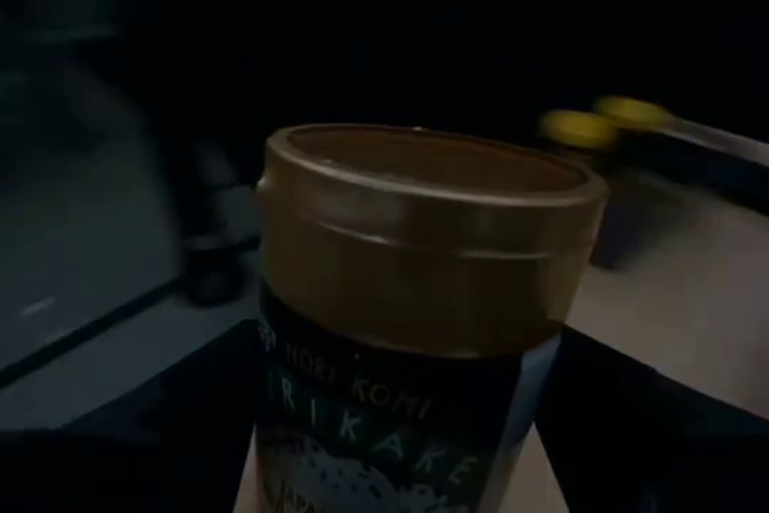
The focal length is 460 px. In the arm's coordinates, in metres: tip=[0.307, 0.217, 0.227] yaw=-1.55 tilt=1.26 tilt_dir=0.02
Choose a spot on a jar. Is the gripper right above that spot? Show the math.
Jar: pixel (416, 285)
Going straight down, the gripper lands: below the picture
Offset right in the picture ≈ -0.001 m
Offset up in the picture ≈ -0.026 m (measured parallel to the ground, though from here the point appears above the landing spot)
Picture right, in the arm's axes = (cos(yaw), sin(yaw)) = (cos(-1.55), sin(-1.55)) = (0.021, -1.000)
Picture up, in the arm's axes = (-sin(yaw), cos(yaw)) = (1.000, 0.021)
Move = offset right × picture right + offset up × picture up = -0.001 × (0.021, -1.000) + (-0.026) × (1.000, 0.021) = (-0.026, 0.000) m
Target = tip + move = (0.307, 0.217) + (-0.026, 0.000) = (0.281, 0.217) m
Length of the move = √((-0.026)² + 0.000²) = 0.026 m
Lined up (within 0.02 m)? 0.026 ≥ 0.02, so no
